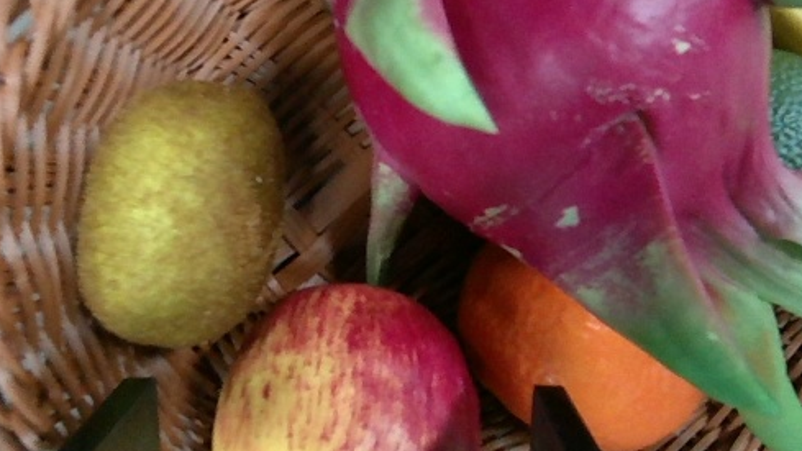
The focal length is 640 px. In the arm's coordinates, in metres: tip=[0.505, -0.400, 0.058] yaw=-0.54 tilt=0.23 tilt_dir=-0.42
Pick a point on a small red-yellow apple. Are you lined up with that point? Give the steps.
Small red-yellow apple: at (345, 440)
Going straight down, the gripper lands at: (345, 421)
Error right in the picture ~ -0.002 m
Error up in the picture ~ 0.003 m
Picture right, in the arm's axes = (cos(yaw), sin(yaw)) = (cos(-0.54), sin(-0.54)) = (0.858, -0.514)
Picture up, in the arm's axes = (-sin(yaw), cos(yaw)) = (0.514, 0.858)
Move = error right * picture right + error up * picture up = -0.002 * (0.858, -0.514) + 0.003 * (0.514, 0.858) = (0.000, 0.004) m
Target = tip + move = (0.505, -0.400) + (0.000, 0.004) = (0.505, -0.396) m
Length of the move = sqrt(0.000**2 + 0.004**2) = 0.004 m
Lined up (within 0.02 m)? 0.004 < 0.02, so yes
